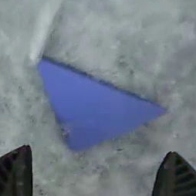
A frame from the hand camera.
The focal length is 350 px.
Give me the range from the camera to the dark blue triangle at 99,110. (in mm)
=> 157 millimeters
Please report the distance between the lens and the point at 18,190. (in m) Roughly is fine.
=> 0.12 meters
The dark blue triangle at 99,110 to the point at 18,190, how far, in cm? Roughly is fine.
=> 6 centimeters
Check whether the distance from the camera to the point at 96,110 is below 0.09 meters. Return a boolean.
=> False
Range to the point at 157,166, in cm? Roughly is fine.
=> 19 centimeters
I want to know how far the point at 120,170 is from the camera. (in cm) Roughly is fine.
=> 18 centimeters
